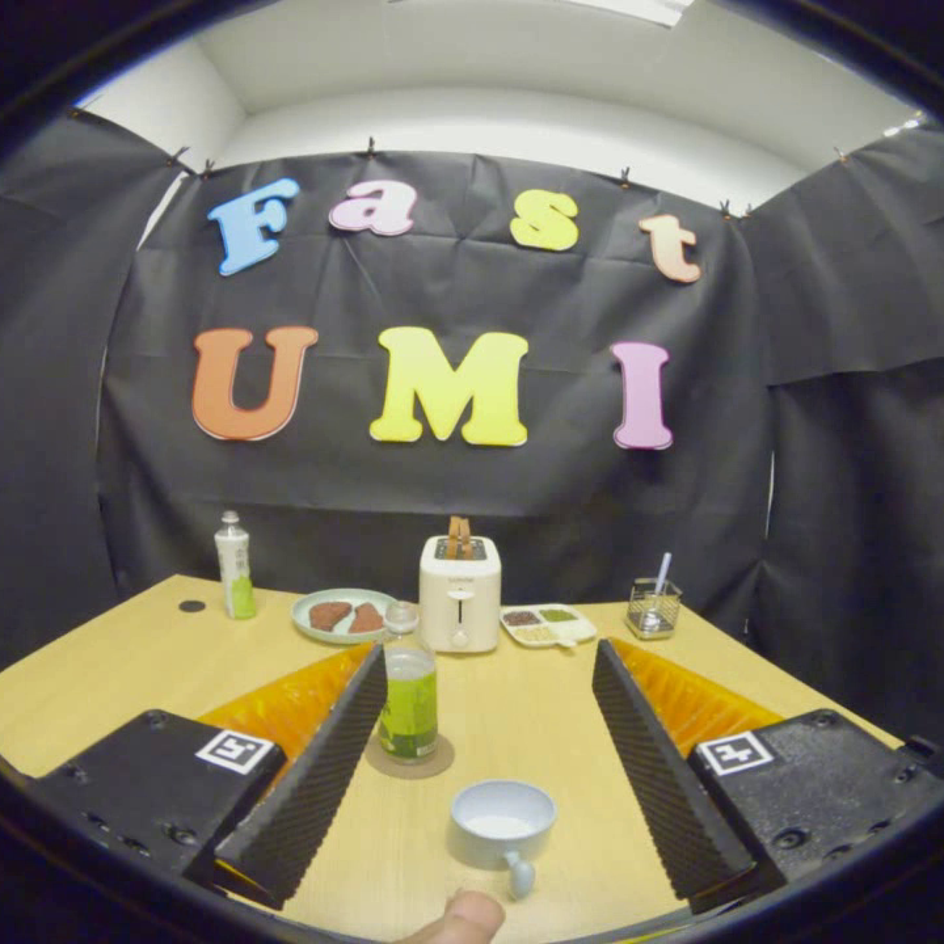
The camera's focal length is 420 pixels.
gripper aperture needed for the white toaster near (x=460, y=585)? 11.9 centimeters
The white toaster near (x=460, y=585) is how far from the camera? 59.3 centimeters
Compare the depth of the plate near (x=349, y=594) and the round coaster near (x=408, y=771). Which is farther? The plate
